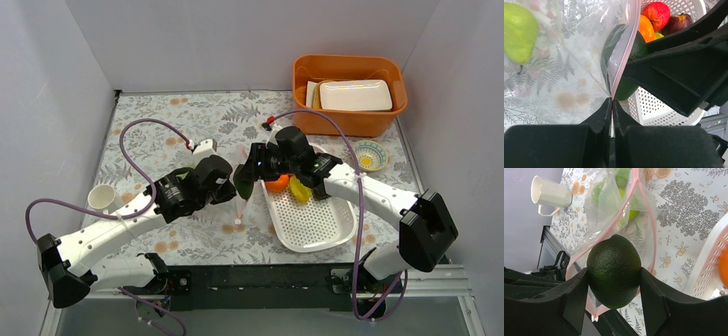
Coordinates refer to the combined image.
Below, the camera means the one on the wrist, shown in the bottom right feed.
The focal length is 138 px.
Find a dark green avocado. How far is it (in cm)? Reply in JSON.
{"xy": [614, 270], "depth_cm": 12.2}
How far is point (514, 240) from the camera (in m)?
0.603
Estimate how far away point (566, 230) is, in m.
0.535
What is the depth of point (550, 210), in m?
0.608
